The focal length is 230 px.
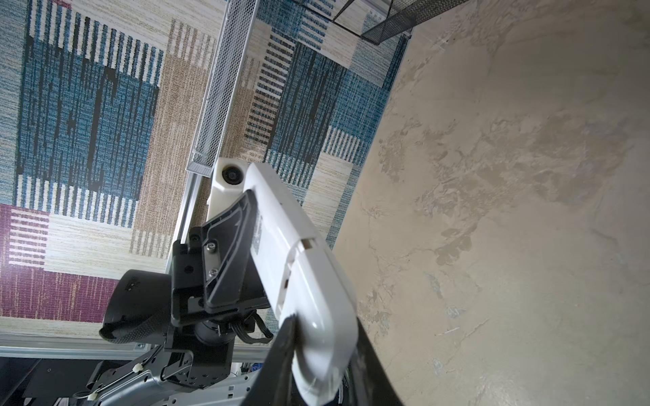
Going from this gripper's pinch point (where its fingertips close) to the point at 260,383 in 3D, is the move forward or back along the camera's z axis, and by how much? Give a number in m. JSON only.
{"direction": "back", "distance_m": 0.033}

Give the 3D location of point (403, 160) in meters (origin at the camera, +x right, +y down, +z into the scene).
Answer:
(0.164, -0.075, 0.460)

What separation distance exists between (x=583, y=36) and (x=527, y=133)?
98 mm

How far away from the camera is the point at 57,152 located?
1.596 feet

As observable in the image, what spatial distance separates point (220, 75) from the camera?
1.624 feet

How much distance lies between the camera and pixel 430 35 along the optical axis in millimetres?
474

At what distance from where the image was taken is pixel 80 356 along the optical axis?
582 millimetres

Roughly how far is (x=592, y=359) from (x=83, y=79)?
83.5cm

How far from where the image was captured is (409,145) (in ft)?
1.483

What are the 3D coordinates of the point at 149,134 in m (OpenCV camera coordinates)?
(-0.392, -0.140, 0.523)

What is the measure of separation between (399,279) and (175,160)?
1.821 feet

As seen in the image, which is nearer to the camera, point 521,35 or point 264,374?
point 264,374

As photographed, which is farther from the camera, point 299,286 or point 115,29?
point 115,29

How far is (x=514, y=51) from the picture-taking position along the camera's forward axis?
0.993 feet

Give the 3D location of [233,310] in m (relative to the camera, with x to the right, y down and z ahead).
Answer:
(-0.072, 0.084, 0.185)

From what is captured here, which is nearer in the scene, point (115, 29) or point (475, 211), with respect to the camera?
point (475, 211)

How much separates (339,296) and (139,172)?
0.635 meters

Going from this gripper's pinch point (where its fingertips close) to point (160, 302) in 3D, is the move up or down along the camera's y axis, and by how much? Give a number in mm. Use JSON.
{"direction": "down", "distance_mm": 40}

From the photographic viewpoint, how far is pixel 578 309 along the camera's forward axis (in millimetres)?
196

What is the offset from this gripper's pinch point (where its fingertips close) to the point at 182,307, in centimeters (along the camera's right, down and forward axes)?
(-10.3, 2.4, 7.6)

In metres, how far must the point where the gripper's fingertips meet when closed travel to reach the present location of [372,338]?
0.386

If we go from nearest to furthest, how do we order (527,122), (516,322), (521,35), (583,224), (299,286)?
(299,286), (583,224), (516,322), (527,122), (521,35)

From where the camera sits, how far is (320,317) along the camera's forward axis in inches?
3.22

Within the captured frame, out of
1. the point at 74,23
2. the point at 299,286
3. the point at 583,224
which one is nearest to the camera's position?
the point at 299,286

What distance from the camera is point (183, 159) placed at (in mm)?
556

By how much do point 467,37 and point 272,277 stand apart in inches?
18.73

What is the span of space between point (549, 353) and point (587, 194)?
0.139 metres
